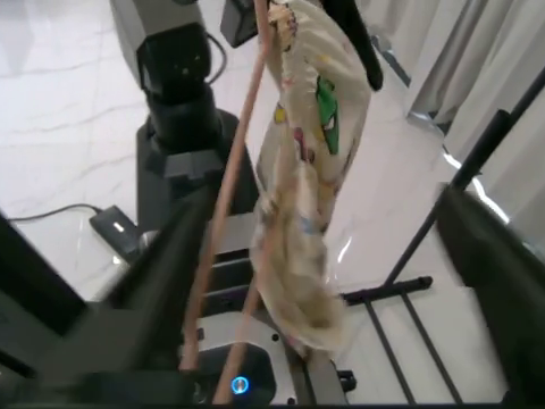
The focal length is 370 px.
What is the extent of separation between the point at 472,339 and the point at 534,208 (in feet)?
1.937

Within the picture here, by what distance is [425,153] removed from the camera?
1776 mm

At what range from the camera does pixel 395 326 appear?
3.825ft

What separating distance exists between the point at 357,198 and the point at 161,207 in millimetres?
1177

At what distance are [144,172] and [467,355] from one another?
1.146 meters

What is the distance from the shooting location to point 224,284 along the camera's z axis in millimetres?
413

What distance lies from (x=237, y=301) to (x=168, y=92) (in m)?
0.253

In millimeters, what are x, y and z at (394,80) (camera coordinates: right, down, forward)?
(761, -773, 2221)

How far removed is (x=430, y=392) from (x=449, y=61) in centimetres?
146.3

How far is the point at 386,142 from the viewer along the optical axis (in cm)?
180.2

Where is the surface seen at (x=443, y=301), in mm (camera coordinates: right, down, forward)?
(603, 342, 1247)

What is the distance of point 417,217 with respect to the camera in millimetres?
1494

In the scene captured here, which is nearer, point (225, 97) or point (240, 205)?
point (240, 205)

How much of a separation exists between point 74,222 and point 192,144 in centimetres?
95.3

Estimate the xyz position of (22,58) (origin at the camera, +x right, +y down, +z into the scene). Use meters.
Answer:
(-1.255, -0.734, 1.905)

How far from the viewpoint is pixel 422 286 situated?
1259 mm

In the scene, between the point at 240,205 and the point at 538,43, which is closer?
the point at 240,205

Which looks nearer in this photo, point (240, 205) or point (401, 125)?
point (240, 205)

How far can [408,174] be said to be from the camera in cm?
166.6

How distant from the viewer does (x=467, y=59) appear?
1.626 metres

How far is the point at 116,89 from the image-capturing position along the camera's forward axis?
1.769 metres

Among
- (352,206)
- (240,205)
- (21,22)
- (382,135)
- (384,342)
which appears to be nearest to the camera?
(240,205)

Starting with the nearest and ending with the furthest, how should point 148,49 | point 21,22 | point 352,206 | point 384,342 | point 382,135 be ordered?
point 148,49 < point 384,342 < point 352,206 < point 382,135 < point 21,22
